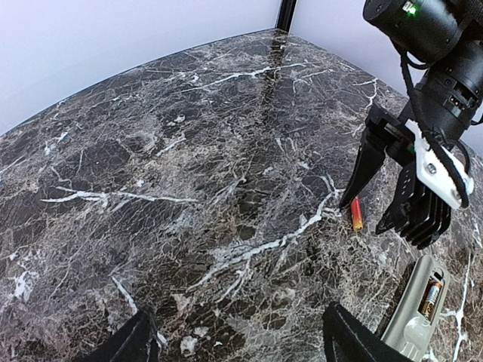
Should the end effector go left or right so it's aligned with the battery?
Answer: In the photo, the battery is found to the right of the gripper.
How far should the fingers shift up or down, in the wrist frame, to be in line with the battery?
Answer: The up/down move of the end effector in its own frame that lines it up with the battery is 9.3 cm down.
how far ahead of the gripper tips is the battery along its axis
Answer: Counting only the direction the gripper points, the battery is ahead of the jaw tips by 4.9 cm.
